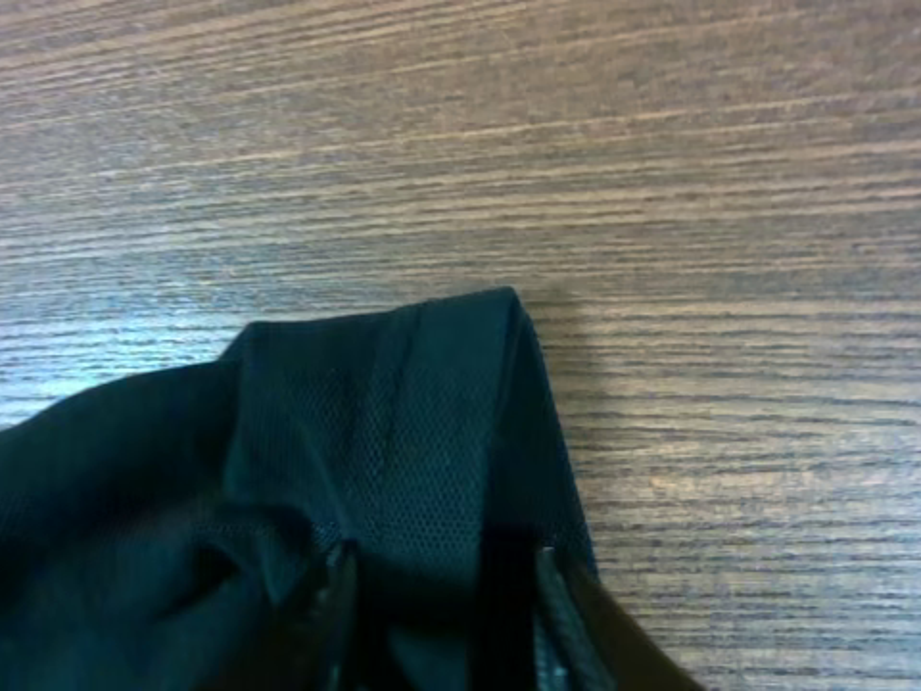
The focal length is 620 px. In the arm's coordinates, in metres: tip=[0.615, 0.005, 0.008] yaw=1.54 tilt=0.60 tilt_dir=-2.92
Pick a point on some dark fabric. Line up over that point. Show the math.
Dark fabric: at (83, 546)
Spot straight below the gripper: (457, 571)
Error right in the picture: about -0.074 m
Error up in the picture: about -0.001 m
Picture right, in the arm's axes = (cos(yaw), sin(yaw)) = (cos(1.54), sin(1.54)) = (0.031, 1.000)
Picture up, in the arm's axes = (-sin(yaw), cos(yaw)) = (-1.000, 0.031)
Move = error right * picture right + error up * picture up = -0.074 * (0.031, 1.000) + (-0.001) * (-1.000, 0.031) = (-0.001, -0.074) m
New position = tip + move = (0.615, 0.005) + (-0.001, -0.074) = (0.614, -0.069) m
Length of the move = sqrt((-0.001)^2 + (-0.074)^2) = 0.074 m
Lined up before the move (within 0.02 m)? 0.074 >= 0.02, so no
